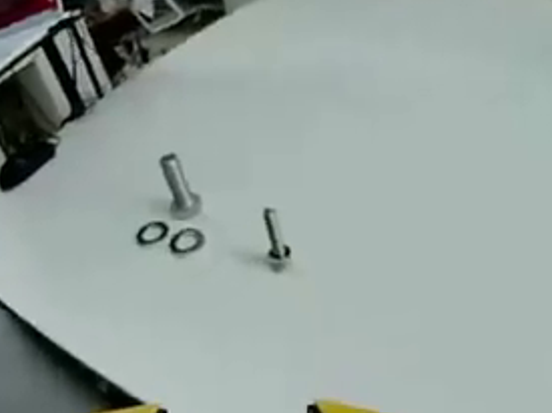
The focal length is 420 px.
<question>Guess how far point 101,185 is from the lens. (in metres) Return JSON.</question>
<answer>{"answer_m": 0.512}</answer>
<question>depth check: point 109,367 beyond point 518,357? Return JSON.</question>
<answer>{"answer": true}</answer>
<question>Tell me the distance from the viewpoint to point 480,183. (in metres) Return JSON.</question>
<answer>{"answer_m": 0.384}</answer>
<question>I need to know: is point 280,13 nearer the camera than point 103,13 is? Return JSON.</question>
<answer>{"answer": true}</answer>
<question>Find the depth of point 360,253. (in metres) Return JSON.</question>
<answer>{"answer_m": 0.347}</answer>
